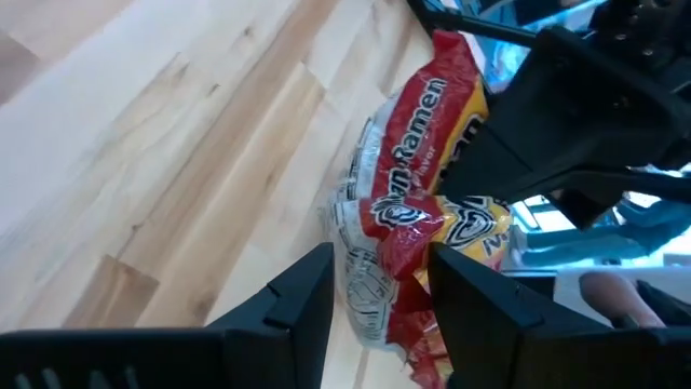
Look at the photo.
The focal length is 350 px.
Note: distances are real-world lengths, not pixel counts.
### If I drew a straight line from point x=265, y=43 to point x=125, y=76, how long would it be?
~147 millimeters

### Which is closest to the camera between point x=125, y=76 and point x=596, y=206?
Point x=596, y=206 is closer to the camera.

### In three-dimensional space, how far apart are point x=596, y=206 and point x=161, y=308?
~282 millimeters

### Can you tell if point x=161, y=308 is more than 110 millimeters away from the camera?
yes

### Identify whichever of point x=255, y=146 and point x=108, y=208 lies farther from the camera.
It would be point x=255, y=146.

